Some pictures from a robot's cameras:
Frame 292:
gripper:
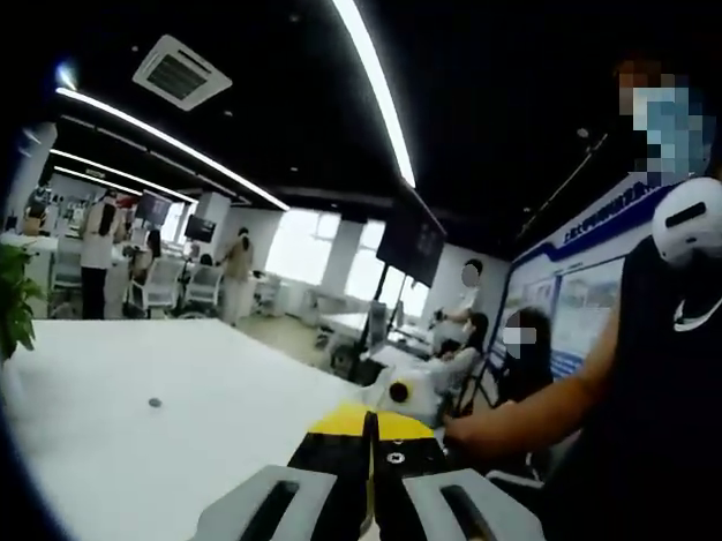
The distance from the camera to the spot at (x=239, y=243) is 3.19 m.
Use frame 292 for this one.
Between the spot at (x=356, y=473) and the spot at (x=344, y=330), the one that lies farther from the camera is the spot at (x=344, y=330).
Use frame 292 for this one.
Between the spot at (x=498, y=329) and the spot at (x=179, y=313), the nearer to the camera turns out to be the spot at (x=179, y=313).
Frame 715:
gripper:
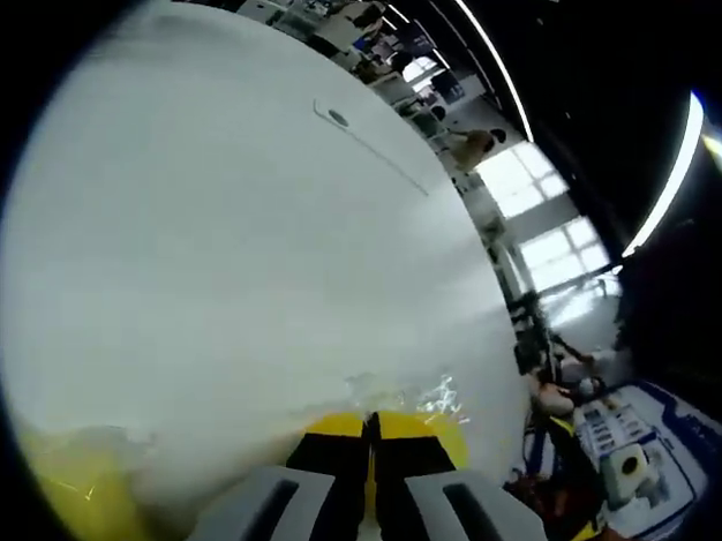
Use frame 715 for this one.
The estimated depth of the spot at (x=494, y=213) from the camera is 4.04 m.
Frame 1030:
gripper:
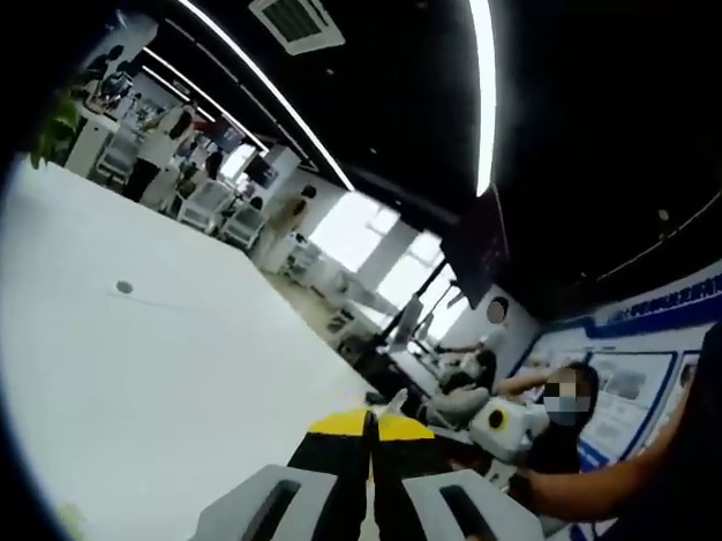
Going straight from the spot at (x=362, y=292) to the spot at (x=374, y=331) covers 2.55 m.
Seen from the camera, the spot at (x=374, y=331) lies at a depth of 2.08 m.
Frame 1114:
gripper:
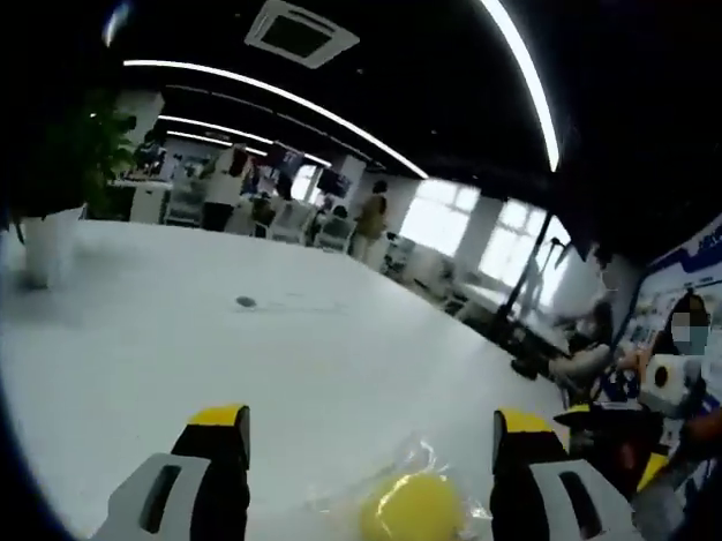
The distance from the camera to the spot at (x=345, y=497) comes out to 0.14 m.
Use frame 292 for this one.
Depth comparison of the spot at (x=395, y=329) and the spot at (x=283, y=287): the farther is the spot at (x=283, y=287).
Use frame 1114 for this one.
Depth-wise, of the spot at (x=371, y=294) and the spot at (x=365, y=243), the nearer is the spot at (x=371, y=294).
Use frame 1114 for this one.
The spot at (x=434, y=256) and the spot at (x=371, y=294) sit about 4.24 m from each other.
